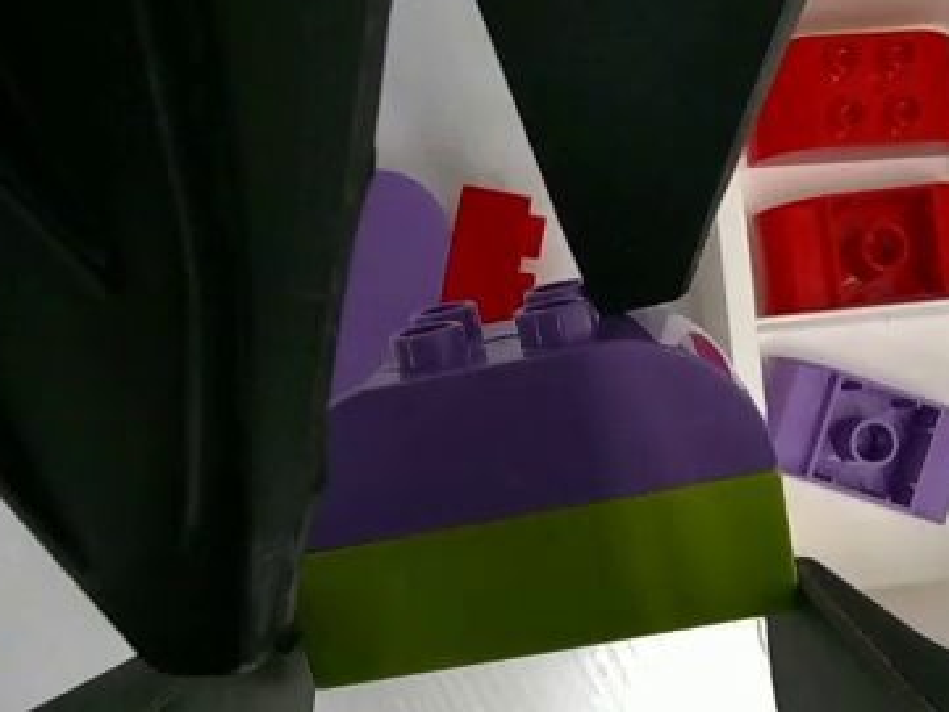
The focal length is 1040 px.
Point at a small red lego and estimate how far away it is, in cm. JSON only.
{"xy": [876, 93], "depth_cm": 28.4}
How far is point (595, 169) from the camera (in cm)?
12.9
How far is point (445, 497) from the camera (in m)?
0.125
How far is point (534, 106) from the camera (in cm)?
12.9
